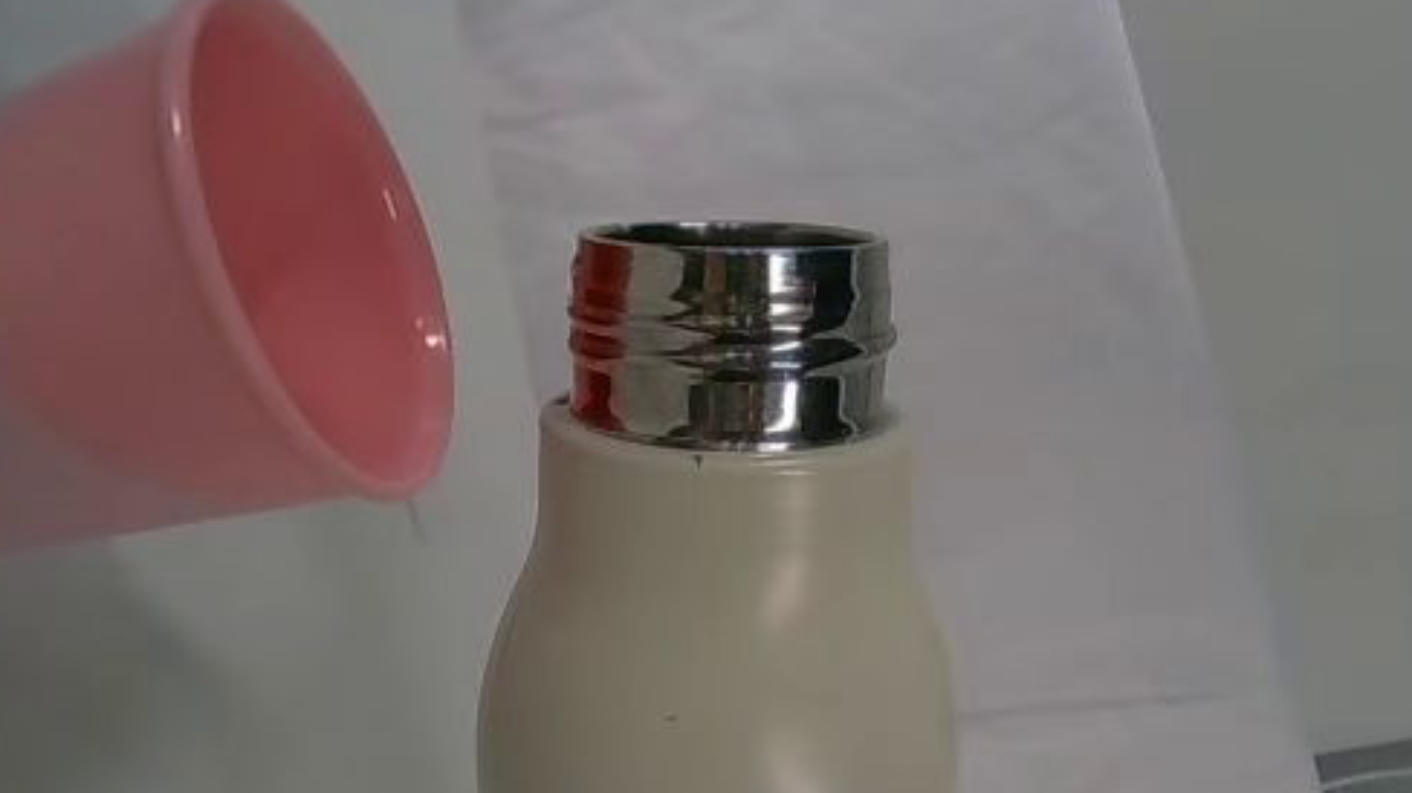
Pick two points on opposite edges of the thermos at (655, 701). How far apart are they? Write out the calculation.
True size: about 6.1 cm
Edge pixels: (481, 701), (950, 701)
Apparent size = 950 - 481 = 469 px
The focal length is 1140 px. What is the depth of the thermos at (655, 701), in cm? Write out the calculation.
Distance = focal length * true size / apparent size = 1140 * 6.1 / 469 = 14.8 cm
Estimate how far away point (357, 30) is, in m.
0.413
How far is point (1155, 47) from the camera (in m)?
0.789
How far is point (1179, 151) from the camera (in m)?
0.784
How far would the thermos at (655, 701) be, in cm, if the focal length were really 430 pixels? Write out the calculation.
Distance = focal length * true size / apparent size = 430 * 6.1 / 469 = 5.6 cm
